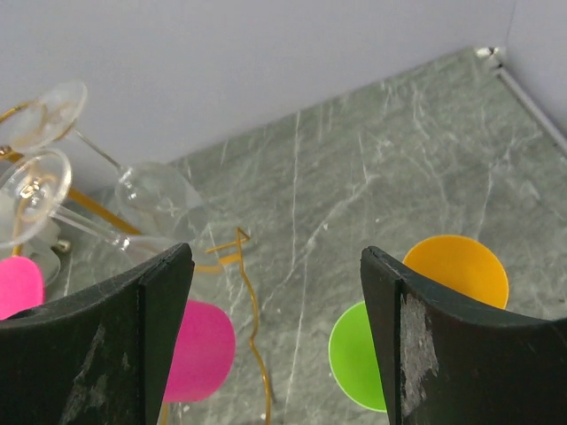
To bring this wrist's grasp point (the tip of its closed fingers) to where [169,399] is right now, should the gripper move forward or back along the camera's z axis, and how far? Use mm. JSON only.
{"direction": "forward", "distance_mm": 115}

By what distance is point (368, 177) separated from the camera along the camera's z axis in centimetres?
54.8

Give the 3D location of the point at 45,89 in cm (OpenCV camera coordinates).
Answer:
(-37.3, -18.3, 52.5)

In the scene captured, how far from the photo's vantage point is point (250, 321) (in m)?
0.49

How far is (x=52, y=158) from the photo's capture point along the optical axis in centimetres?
22.4

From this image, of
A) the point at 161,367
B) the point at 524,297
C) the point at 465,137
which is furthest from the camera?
the point at 465,137

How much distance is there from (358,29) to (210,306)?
0.47 m

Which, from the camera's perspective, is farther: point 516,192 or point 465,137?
point 465,137

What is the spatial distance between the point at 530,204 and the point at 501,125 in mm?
138

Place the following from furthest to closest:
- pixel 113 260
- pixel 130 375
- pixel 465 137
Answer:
pixel 113 260
pixel 465 137
pixel 130 375

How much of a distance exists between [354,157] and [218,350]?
15.32 inches

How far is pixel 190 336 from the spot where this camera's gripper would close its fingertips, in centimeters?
15.7

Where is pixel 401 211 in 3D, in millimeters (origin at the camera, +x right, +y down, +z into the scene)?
(162, 2, 504)

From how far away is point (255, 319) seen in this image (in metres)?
0.49

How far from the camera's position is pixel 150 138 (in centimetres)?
65.0

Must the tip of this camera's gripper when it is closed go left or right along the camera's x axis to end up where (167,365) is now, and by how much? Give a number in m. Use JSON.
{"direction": "left", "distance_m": 0.040}

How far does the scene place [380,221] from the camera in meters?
0.51

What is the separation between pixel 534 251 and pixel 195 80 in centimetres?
54.6

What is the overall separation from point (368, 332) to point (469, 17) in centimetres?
53.3

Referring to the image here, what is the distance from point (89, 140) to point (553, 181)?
0.74 metres

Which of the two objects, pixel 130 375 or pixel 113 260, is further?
pixel 113 260

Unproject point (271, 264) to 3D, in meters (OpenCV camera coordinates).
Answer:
(-0.028, 0.082, 0.527)

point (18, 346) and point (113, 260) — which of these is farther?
point (113, 260)

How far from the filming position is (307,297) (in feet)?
1.59

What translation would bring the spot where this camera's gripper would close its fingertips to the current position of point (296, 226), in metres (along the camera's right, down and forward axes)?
(0.013, 0.008, 0.396)

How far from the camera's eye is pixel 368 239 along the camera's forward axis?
499mm

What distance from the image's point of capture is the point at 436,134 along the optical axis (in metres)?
0.55
